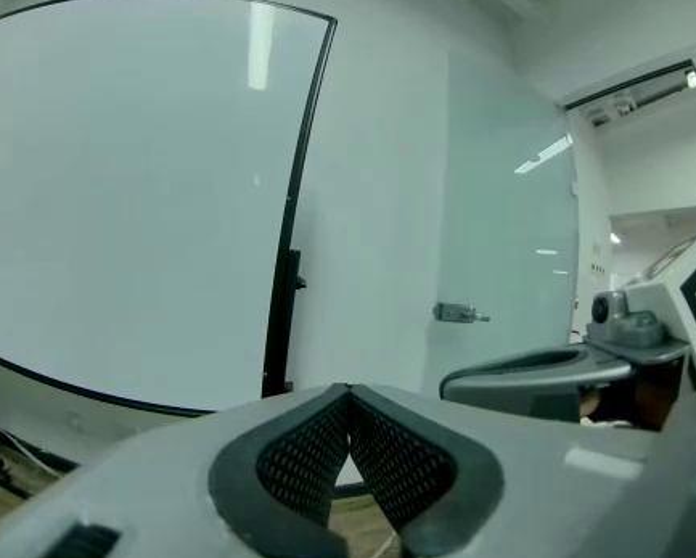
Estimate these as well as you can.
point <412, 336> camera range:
105.2 centimetres.
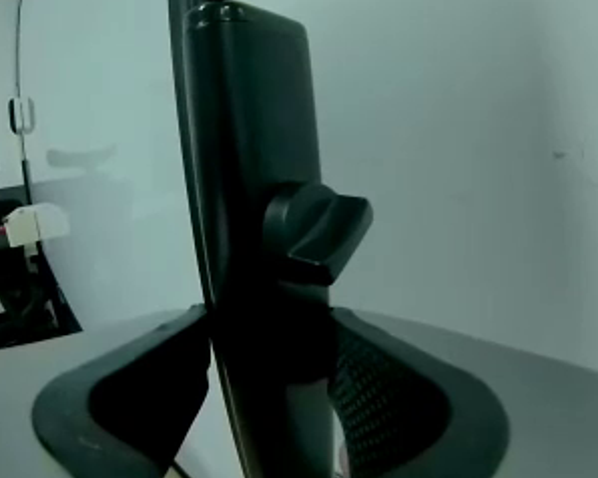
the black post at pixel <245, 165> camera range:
7.4 centimetres.
